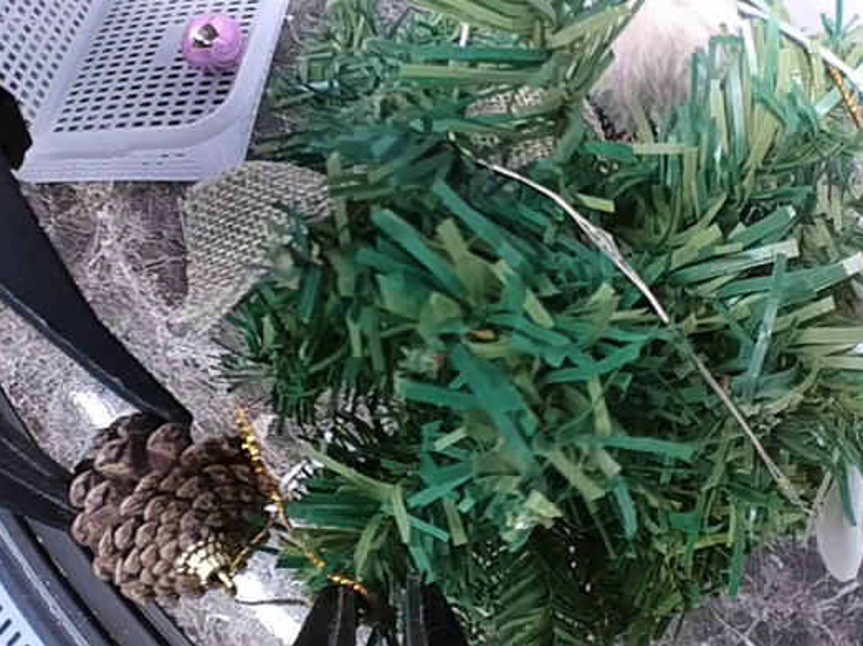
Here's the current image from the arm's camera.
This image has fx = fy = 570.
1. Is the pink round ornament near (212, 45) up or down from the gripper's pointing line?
In gripper coordinates, the vertical direction toward the pink round ornament near (212, 45) is up.
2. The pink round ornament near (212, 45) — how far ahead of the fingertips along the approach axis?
The pink round ornament near (212, 45) lies ahead of the gripper tips, along the gripper axis, by 35.5 cm.
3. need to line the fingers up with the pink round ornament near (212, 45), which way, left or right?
The pink round ornament near (212, 45) is positioned to the gripper's left.
